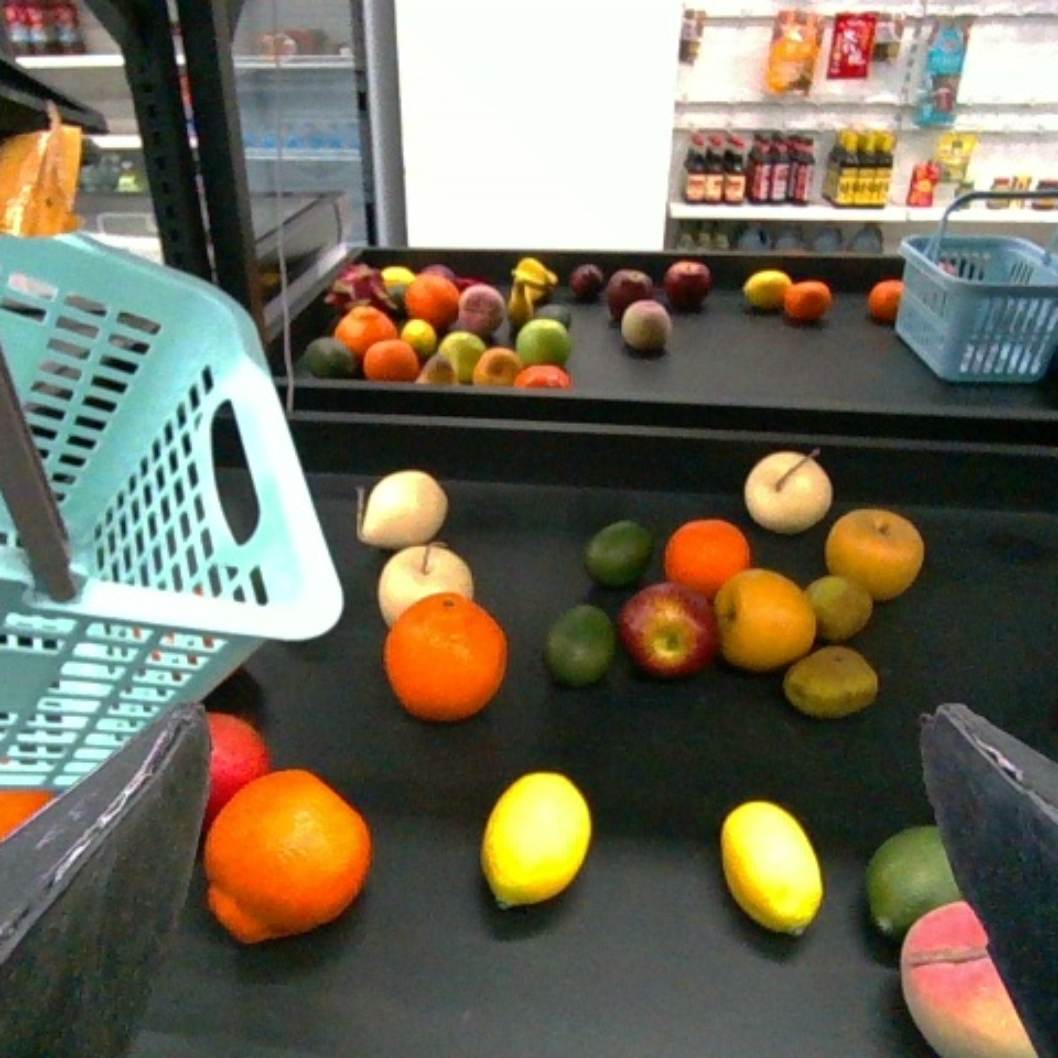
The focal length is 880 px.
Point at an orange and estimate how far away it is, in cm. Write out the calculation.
Position in the image: (289, 843)
Edge pixels: (219, 922), (342, 799)
Span in pixels = sqrt((342 - 219)**2 + (922 - 799)**2) = 174 px
Physical span ~ 9.9 cm
Depth = focal length * physical span / span in pixels = 880 * 9.9 / 174 = 50.1 cm
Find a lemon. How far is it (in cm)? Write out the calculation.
Position in the image: (538, 825)
Edge pixels: (535, 772), (535, 902)
Span in pixels = 902 - 772 = 130 px
Physical span ~ 8.1 cm
Depth = focal length * physical span / span in pixels = 880 * 8.1 / 130 = 54.8 cm
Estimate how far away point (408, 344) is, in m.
1.411
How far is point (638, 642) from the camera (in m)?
0.737
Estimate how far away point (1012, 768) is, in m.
0.086
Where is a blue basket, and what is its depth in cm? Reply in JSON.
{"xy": [988, 298], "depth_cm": 146.2}
